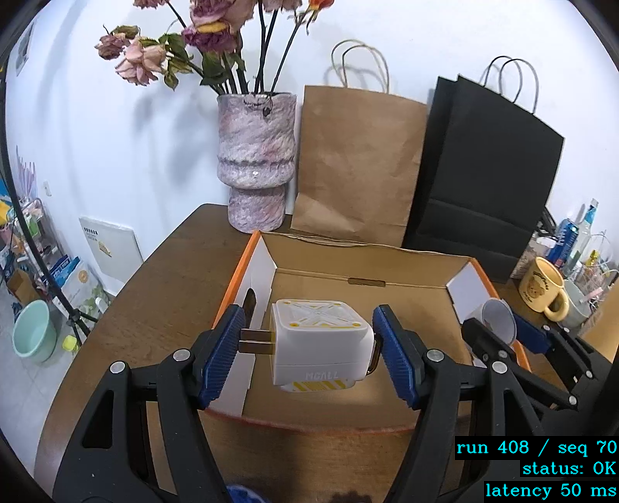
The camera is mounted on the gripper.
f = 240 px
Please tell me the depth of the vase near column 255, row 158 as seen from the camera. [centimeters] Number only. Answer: 32.0
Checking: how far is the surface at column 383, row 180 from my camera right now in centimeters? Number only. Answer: 36.1
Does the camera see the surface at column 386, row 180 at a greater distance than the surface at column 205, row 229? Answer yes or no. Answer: No
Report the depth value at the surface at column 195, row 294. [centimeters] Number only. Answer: 29.5
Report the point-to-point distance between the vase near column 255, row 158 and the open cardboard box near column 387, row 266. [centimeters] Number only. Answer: 24.4
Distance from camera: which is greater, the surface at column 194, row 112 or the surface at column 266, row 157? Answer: surface at column 194, row 112
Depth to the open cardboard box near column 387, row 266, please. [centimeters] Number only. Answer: 32.7
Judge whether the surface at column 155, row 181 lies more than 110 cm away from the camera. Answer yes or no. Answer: No
